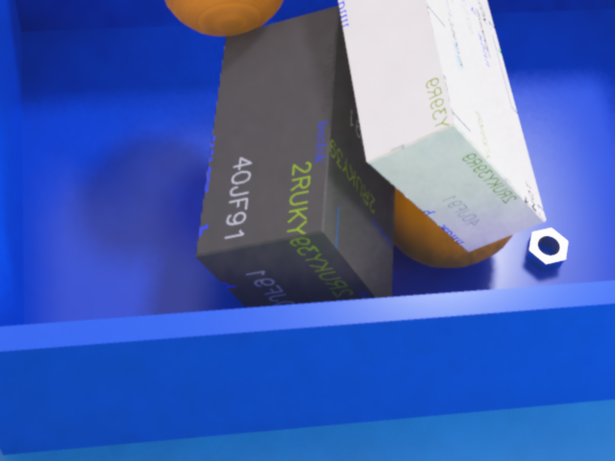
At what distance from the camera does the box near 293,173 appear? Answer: The camera sees the box near 293,173 at a depth of 0.483 m.
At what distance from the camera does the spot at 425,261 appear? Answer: The camera sees the spot at 425,261 at a depth of 0.571 m.
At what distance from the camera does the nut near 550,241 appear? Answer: The camera sees the nut near 550,241 at a depth of 0.609 m.
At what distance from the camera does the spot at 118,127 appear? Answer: The camera sees the spot at 118,127 at a depth of 0.625 m.
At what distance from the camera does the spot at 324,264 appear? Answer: The camera sees the spot at 324,264 at a depth of 0.481 m.
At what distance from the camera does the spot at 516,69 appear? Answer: The camera sees the spot at 516,69 at a depth of 0.671 m.
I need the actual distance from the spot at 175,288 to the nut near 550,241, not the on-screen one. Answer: The nut near 550,241 lies at a distance from the spot at 175,288 of about 0.201 m.
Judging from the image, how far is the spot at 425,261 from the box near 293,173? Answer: A straight line from the spot at 425,261 to the box near 293,173 would be 0.117 m long.
